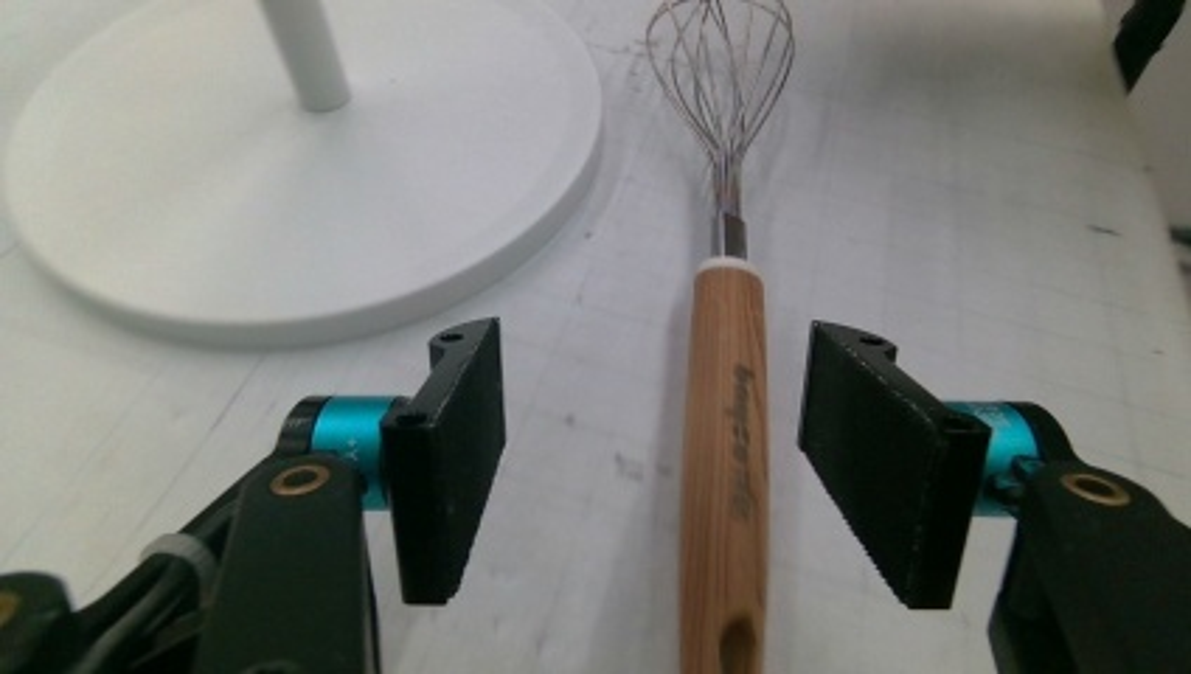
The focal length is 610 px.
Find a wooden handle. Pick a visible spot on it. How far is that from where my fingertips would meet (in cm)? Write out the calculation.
Where the fingertips would meet: at (651, 371), depth ≈ 11.2 cm
Wooden handle: at (726, 453), depth ≈ 14.5 cm
Forward = object depth - fingertip depth = 14.5 - 11.2 = 3.3 cm
Right of the fingertips ≈ 2.1 cm
Down from the fingertips ≈ 2.1 cm
Distance = √(forward² + right² + down²) = √(3.3² + 2.1² + 2.1²) = 4.4 cm
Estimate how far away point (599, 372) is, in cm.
17.9
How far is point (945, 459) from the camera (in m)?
0.071
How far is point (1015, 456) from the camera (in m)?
0.076
